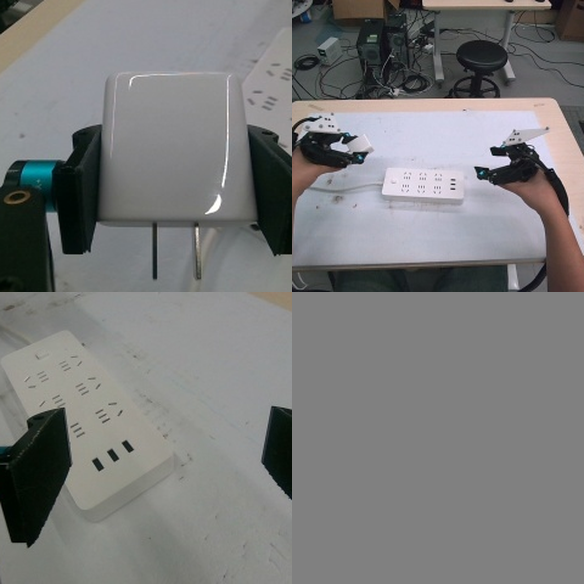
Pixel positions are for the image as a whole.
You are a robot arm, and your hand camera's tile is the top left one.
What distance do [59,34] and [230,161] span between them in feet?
1.158

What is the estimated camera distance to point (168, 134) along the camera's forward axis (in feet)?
0.303

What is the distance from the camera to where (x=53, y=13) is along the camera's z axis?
1.352ft

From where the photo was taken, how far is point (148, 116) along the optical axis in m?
0.095

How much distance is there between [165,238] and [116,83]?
6.13 inches

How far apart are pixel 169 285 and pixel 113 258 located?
4.6 centimetres

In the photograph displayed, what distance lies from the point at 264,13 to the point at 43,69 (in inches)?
11.43

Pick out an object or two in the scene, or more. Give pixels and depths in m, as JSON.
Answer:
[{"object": "white plug adapter", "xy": [173, 147], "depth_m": 0.091}]

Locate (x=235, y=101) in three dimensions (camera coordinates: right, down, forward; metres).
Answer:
(0.030, -0.015, 0.096)

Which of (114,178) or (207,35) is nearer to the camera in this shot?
(114,178)

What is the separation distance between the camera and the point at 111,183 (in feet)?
0.295

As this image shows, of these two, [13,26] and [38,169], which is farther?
[13,26]

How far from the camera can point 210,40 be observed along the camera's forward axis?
0.342m

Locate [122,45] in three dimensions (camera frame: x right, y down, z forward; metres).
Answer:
(-0.029, -0.124, 0.350)

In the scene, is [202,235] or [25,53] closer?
[202,235]

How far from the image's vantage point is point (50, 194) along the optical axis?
79mm

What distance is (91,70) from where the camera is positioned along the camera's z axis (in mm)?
330

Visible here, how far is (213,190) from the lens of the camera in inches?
3.40
